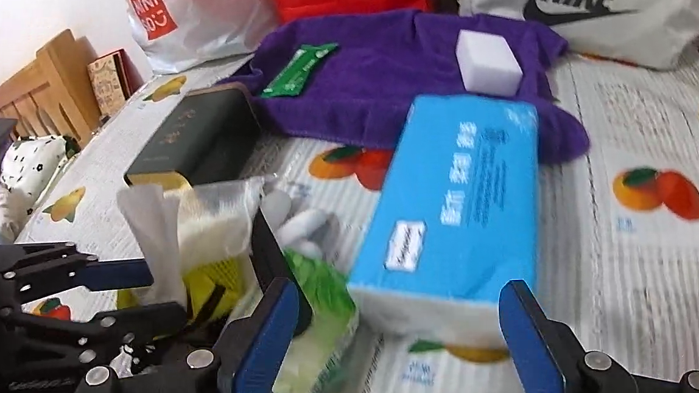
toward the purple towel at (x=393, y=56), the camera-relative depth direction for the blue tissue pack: farther
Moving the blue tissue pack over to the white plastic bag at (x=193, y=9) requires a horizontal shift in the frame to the left.
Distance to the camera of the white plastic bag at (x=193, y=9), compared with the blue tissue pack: farther.
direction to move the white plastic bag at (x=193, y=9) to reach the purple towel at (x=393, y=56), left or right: right
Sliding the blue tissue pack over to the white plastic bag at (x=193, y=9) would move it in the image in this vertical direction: up.
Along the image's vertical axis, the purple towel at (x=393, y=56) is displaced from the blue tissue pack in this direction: up.
